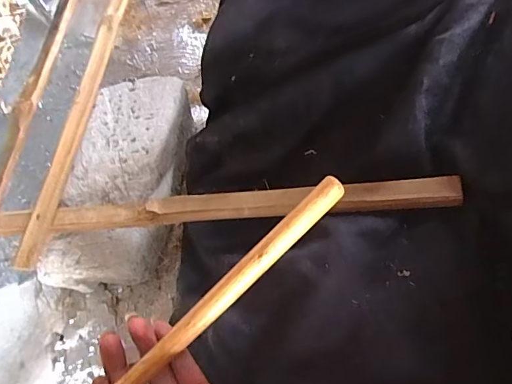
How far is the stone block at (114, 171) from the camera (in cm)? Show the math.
Edge pixels: (163, 76), (88, 293)
True span ≈ 26.5 cm
Span in the image = √((163 - 88)² + (293 - 76)²) = 230 px
Focal length ≈ 410 px
Distance from the camera = focal length · true span / span in the image = 410 · 26.5 / 230 = 47.2 cm
